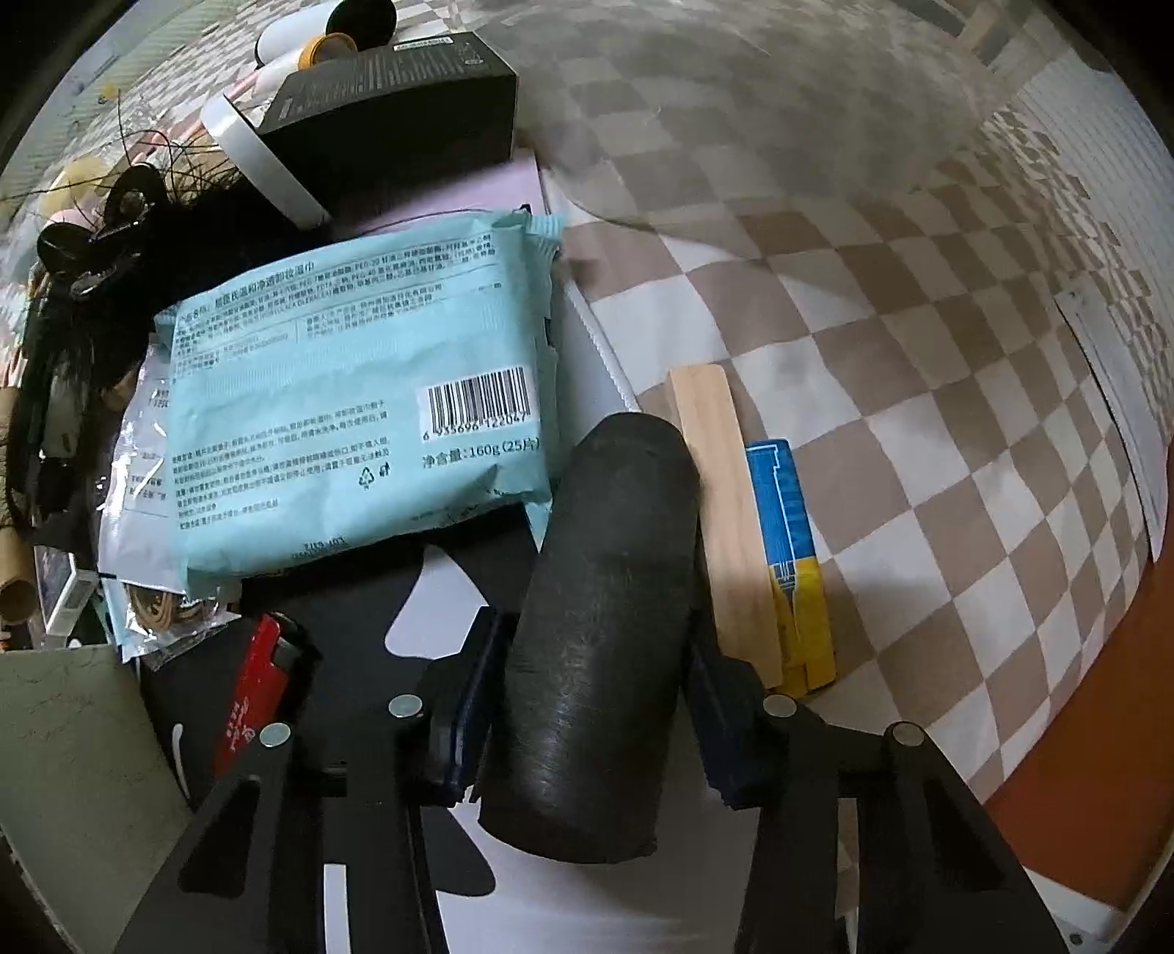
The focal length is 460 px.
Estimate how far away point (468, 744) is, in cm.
7.3
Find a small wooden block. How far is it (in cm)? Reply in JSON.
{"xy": [731, 534], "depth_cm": 12.1}
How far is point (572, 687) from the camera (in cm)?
8.9
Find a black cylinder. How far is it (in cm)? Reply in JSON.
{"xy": [572, 776], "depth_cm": 7.8}
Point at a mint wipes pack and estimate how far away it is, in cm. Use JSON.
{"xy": [360, 392], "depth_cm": 10.6}
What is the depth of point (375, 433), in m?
0.106
